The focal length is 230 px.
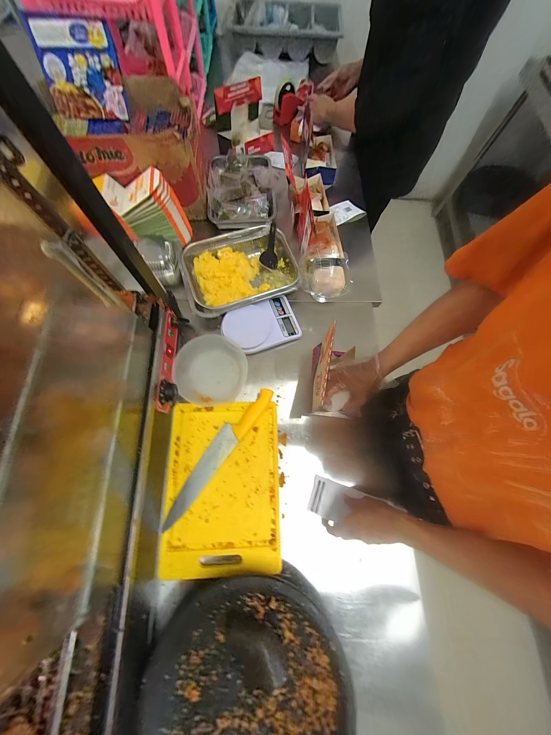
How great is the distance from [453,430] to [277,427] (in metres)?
0.345

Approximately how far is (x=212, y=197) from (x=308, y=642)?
109.3 cm

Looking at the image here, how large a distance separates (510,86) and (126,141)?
2.286 m

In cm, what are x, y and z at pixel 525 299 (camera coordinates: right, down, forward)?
(23.0, -6.2, 21.3)

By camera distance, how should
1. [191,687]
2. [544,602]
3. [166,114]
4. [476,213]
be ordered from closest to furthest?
[544,602] < [191,687] < [166,114] < [476,213]

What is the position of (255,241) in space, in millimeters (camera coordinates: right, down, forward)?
(-58, -371, 683)

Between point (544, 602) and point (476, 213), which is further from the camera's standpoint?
point (476, 213)

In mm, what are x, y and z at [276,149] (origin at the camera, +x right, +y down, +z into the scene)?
(3, -811, 862)

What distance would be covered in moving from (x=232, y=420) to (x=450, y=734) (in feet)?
6.359

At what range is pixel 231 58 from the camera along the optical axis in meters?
1.054

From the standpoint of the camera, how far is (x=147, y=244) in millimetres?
621

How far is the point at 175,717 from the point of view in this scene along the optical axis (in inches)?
15.25

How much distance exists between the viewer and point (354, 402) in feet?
1.667

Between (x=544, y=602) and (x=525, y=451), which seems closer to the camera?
(x=525, y=451)

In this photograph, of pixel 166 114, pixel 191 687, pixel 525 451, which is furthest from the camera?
pixel 166 114

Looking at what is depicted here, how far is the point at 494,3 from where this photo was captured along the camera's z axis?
631mm

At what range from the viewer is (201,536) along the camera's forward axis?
1.580ft

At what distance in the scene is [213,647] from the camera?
0.418 metres

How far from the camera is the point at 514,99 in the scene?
1400 millimetres

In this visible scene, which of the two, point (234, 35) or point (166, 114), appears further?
point (234, 35)

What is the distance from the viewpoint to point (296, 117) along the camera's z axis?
849 millimetres

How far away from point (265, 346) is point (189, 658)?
0.614 m

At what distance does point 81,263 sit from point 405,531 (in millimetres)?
608
